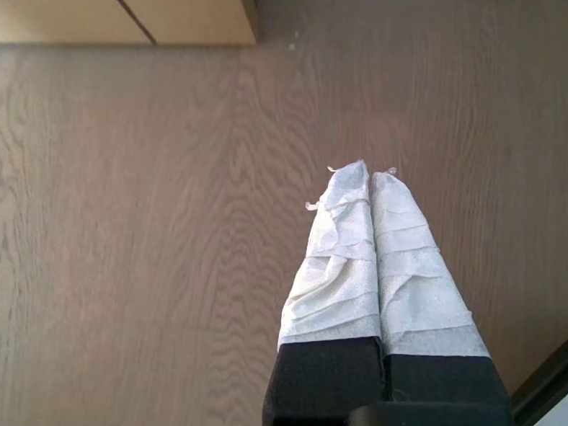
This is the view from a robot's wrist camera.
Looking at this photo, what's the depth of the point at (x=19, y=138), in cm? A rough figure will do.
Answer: Looks like 77 centimetres.
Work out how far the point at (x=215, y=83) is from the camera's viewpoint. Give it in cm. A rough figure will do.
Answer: That's 74 centimetres.
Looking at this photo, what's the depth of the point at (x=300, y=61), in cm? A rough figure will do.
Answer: It's 73 centimetres away.
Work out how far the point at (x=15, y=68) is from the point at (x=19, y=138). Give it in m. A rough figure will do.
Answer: It's about 0.12 metres.
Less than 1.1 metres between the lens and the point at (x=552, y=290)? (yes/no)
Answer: Yes
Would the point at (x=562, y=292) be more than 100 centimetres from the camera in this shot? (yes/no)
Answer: No
